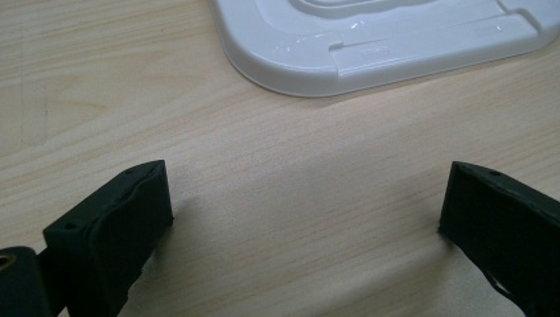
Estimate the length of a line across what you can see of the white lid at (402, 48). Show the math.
Real size ≈ 14.1 cm
Endpoints: (225, 48), (538, 48)
Size in pixels = 538 - 225 = 313 px
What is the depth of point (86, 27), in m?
0.142
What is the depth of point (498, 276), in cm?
6.9
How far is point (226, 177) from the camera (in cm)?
10.6
